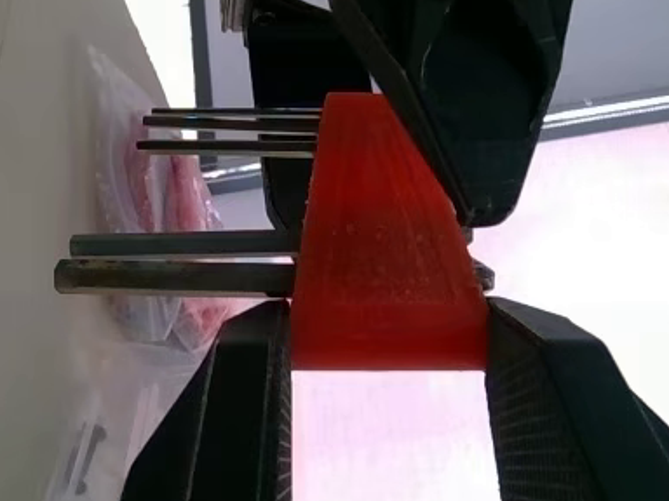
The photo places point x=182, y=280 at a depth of 10.6 centimetres.
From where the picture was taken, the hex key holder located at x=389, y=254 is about 10.4 centimetres away.
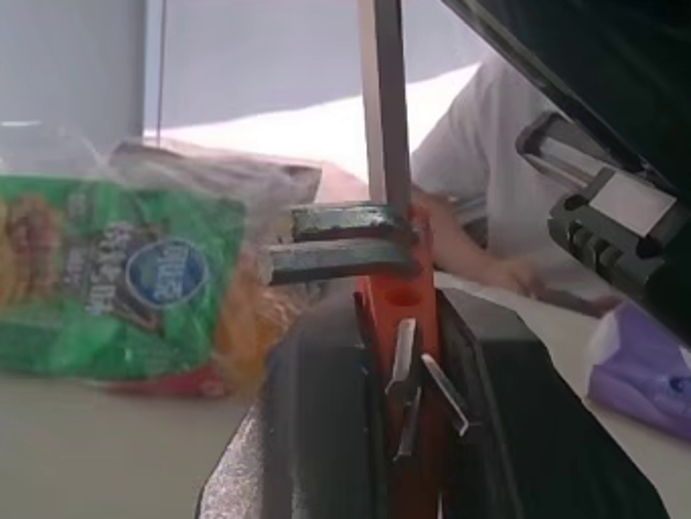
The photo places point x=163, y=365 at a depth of 50.0 centimetres.
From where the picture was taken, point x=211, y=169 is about 55.9 centimetres away.
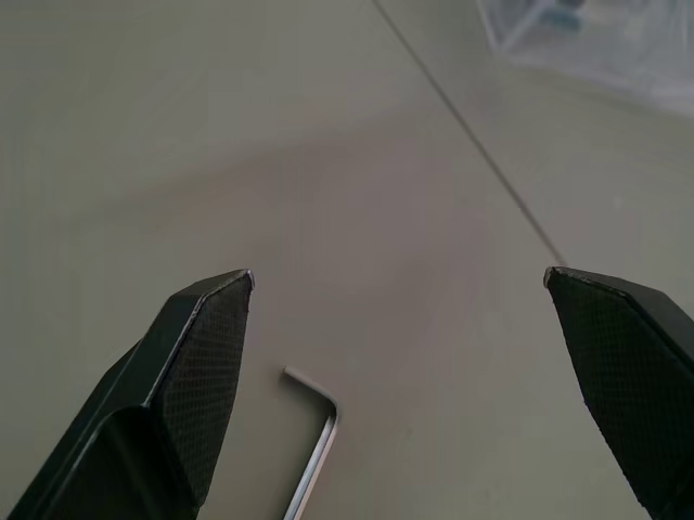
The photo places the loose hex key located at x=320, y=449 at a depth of 14.9 centimetres.
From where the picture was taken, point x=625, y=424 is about 7.3 centimetres away.
